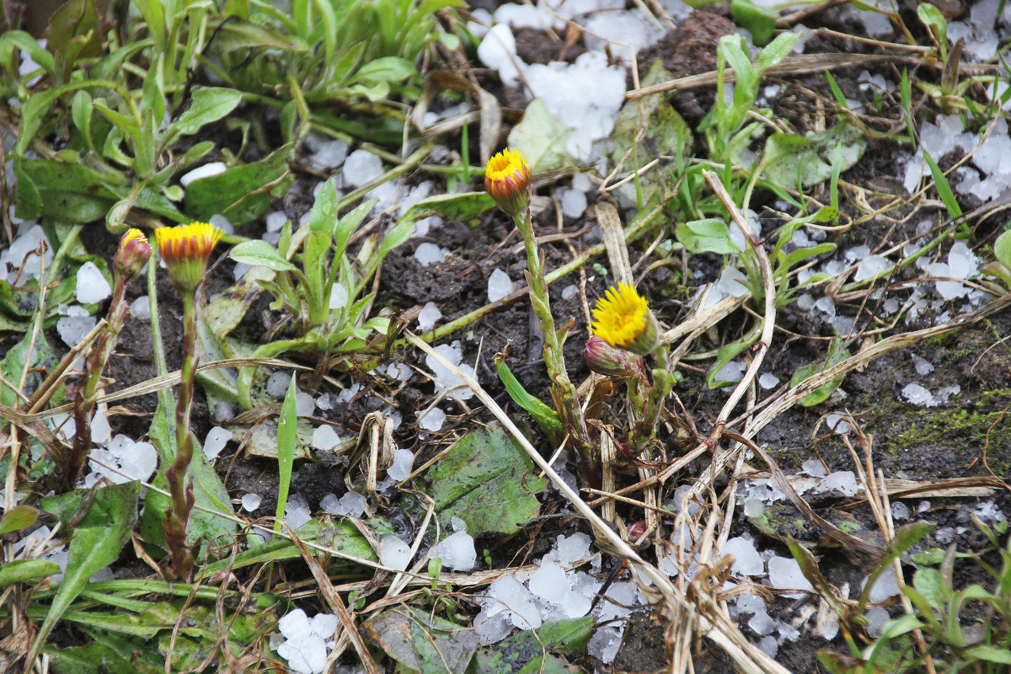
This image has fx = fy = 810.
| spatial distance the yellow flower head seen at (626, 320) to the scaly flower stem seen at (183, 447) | 11.6 cm |
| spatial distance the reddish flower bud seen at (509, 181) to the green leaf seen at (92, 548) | 15.2 cm |
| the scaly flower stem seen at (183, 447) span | 7.2 cm |
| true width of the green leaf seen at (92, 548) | 1.3 cm |
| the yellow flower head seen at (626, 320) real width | 1.9 cm |
